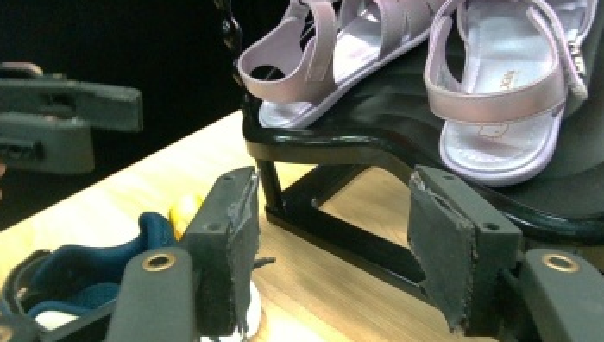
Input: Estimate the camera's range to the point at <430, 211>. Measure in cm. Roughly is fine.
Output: 9 cm
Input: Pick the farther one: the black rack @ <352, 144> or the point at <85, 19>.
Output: The point at <85, 19>
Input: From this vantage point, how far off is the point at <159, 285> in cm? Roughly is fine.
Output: 6 cm
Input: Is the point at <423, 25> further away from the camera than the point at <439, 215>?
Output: Yes
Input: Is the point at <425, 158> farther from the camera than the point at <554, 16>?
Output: Yes
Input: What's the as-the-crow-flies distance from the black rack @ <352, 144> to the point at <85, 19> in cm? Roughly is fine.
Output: 104 cm
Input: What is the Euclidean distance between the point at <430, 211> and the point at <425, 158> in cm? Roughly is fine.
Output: 12 cm
